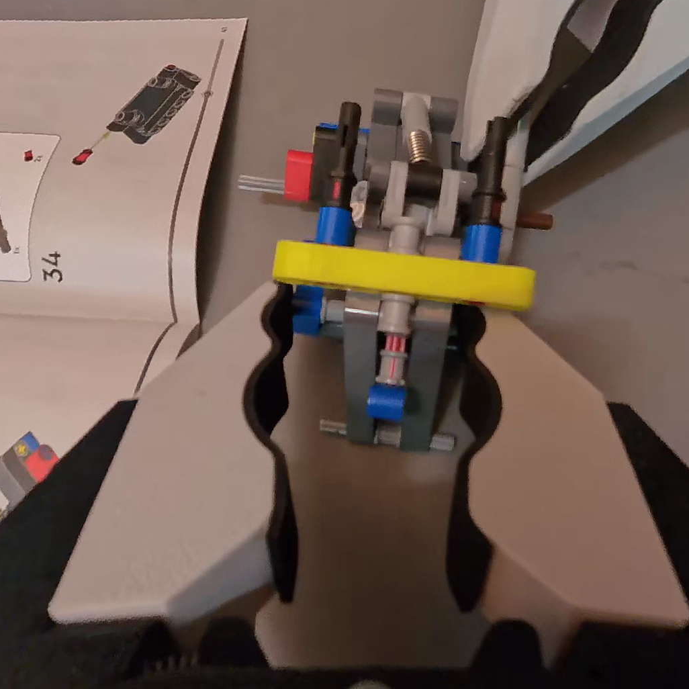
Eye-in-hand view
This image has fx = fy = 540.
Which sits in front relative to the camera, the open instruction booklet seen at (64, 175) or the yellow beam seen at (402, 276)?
the yellow beam
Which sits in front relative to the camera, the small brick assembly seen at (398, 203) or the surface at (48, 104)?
the small brick assembly seen at (398, 203)
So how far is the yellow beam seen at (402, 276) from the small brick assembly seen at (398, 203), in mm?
19 mm
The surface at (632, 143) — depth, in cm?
18 cm
